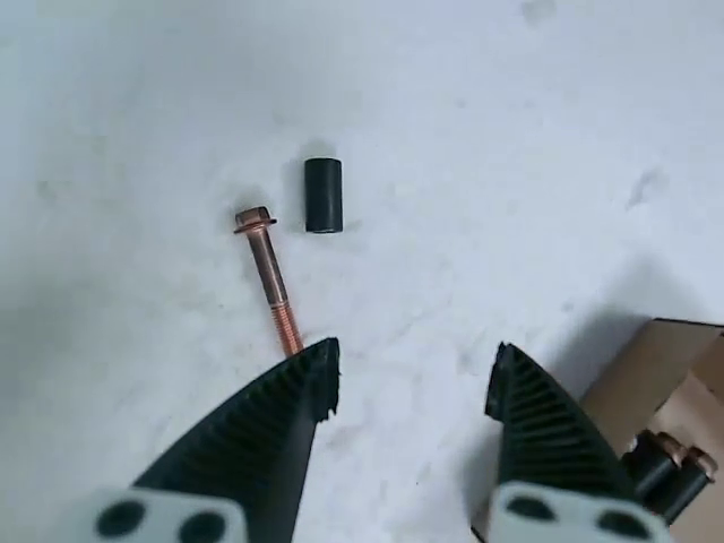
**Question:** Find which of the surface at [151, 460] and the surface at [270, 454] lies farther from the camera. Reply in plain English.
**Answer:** The surface at [151, 460], it's more distant.

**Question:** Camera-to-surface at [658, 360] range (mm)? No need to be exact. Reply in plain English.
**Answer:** I'd say 243mm.

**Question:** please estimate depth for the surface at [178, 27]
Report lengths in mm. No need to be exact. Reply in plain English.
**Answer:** Roughly 240mm.

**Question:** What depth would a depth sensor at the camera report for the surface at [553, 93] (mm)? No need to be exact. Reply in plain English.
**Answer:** Looks like 266mm.

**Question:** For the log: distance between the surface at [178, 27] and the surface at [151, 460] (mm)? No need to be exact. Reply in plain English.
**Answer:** roughly 200mm

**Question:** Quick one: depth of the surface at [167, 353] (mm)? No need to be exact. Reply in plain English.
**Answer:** About 237mm.

